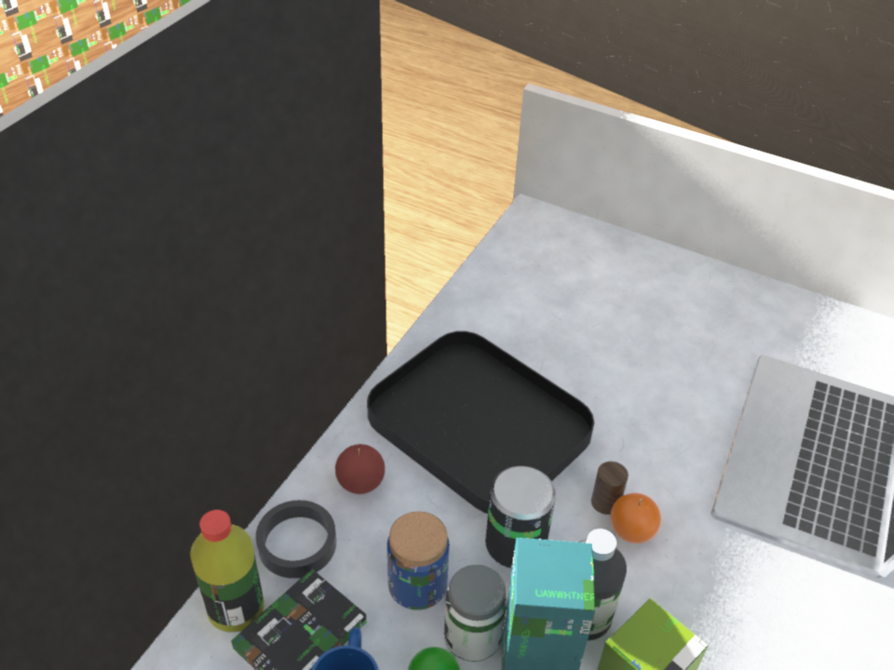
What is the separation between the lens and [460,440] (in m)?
1.27

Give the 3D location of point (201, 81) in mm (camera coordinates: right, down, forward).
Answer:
(-317, -328, 1249)

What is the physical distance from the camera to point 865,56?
9.754 feet

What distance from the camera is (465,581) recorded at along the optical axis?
1.01m

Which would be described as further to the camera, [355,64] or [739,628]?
[355,64]

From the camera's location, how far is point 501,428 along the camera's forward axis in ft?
4.24

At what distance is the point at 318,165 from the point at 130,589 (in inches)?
29.43

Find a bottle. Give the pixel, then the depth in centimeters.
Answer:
[226, 573], 99.4 centimeters

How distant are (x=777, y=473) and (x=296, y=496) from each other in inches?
24.14

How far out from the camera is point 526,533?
108.6cm

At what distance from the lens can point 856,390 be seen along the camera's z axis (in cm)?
134.7

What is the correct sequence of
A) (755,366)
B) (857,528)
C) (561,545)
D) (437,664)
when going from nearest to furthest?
1. (561,545)
2. (437,664)
3. (857,528)
4. (755,366)

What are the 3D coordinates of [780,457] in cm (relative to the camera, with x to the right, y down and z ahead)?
(43.5, 16.0, 125.9)

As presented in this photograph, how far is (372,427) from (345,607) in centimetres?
27.7

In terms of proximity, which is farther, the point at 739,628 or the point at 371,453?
the point at 371,453

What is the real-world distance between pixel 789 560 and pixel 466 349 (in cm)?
51.4

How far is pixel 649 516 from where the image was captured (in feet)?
3.74

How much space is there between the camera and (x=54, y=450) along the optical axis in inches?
49.15
